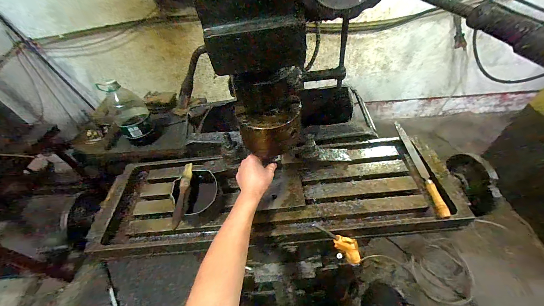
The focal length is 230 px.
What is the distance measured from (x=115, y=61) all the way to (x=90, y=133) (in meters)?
0.65

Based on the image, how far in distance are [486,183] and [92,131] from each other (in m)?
1.68

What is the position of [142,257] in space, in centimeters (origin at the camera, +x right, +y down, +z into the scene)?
(-24.7, 19.9, 43.8)

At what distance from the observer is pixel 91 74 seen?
1.62 m

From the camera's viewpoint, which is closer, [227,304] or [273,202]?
[227,304]

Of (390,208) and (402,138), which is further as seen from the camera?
(402,138)

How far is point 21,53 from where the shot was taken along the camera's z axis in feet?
4.59

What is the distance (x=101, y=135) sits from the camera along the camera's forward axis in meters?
1.29

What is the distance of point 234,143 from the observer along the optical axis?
0.50 m

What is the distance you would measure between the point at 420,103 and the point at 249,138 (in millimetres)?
1900

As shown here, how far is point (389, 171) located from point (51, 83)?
2.11m

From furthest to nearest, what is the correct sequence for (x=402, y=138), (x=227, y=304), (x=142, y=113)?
(x=142, y=113) → (x=402, y=138) → (x=227, y=304)

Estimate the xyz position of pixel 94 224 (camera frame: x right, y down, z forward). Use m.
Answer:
(-0.401, 0.163, 0.519)

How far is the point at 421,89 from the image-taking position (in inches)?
68.32

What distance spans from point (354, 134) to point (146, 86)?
1763 millimetres

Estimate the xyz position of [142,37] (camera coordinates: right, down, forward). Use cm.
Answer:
(-86.8, -77.7, 153.5)

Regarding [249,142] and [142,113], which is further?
[142,113]

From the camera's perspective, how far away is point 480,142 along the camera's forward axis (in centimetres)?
158.6

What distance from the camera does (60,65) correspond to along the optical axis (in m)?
1.53

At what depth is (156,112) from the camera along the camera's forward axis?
132.4 centimetres

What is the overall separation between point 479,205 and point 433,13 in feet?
4.36

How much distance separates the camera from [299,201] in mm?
490

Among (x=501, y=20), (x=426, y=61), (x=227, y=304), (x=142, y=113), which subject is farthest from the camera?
(x=426, y=61)
